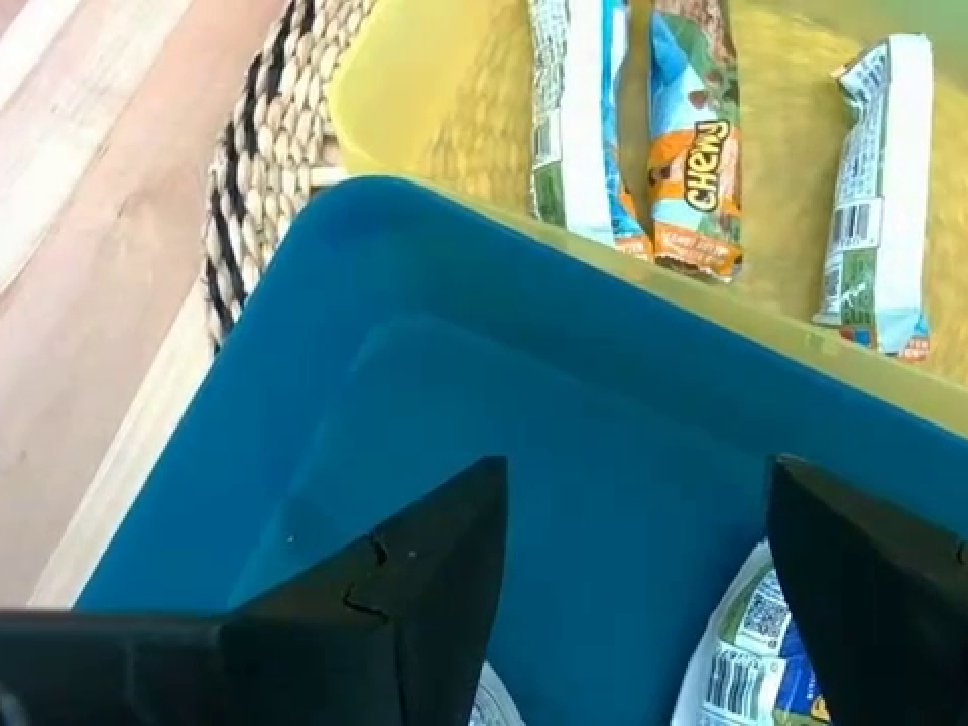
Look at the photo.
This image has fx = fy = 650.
To aim the arm at the silvery bar at <743, 656>, jog it two inches to the right and three inches down.
The silvery bar at <743, 656> lies ahead of the gripper tips, along the gripper axis, by two inches.
